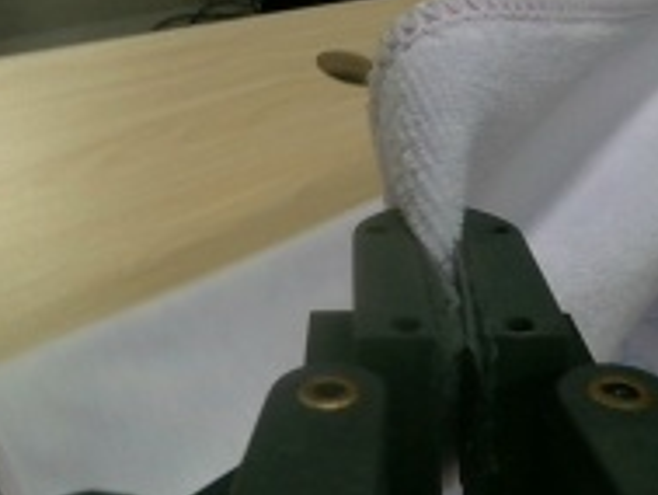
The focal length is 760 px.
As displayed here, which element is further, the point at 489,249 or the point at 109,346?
the point at 109,346

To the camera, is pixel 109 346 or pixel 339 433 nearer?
pixel 339 433

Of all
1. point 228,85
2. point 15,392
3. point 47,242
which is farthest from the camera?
point 228,85

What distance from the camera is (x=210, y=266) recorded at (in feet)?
1.11

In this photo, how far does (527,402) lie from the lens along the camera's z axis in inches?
3.04

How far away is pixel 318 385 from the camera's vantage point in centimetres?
7.3

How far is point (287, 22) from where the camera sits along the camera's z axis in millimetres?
549

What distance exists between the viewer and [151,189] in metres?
0.37

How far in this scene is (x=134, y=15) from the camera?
1.91m

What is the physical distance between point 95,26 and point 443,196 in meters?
1.88

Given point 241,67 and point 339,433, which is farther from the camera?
point 241,67

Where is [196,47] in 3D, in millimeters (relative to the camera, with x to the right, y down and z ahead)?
(-86, -131, 490)

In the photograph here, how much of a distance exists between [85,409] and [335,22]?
39.5cm

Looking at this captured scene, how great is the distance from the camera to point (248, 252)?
1.157 feet

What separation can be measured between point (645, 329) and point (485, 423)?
33.7 cm

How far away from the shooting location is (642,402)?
0.224 ft

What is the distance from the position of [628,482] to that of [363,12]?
58.0 cm

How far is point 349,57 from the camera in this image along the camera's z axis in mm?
532

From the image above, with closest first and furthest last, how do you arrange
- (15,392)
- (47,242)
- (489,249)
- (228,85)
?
(489,249) < (15,392) < (47,242) < (228,85)

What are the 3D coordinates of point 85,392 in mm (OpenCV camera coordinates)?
(-83, 49, 262)

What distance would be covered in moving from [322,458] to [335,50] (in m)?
0.50

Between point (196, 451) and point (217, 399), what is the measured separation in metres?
0.02

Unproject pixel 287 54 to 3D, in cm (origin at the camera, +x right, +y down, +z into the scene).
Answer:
(-2.8, -13.2, 51.2)
